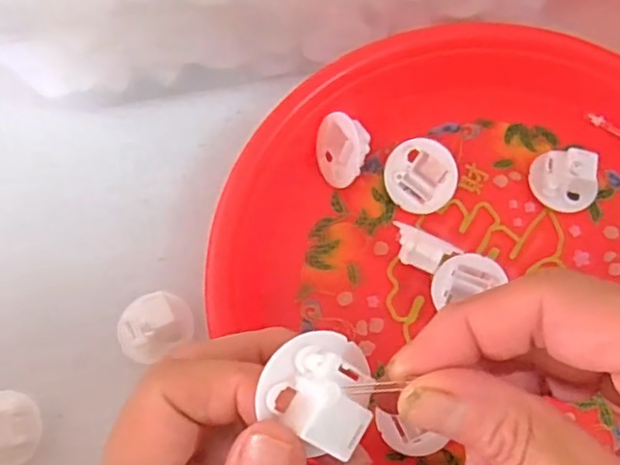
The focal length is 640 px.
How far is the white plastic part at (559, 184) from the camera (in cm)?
29.8
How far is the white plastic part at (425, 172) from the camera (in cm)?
29.7
